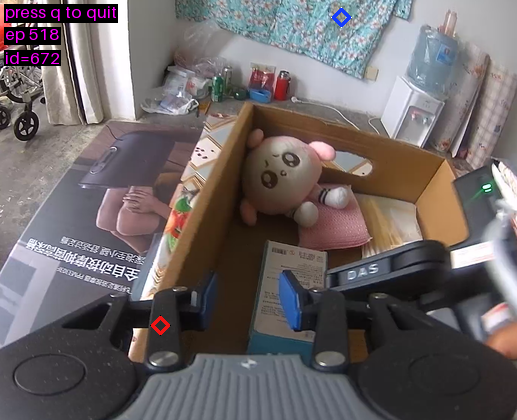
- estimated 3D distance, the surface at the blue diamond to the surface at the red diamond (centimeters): 180.3
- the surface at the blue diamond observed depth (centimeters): 133.3
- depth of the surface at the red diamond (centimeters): 7.2
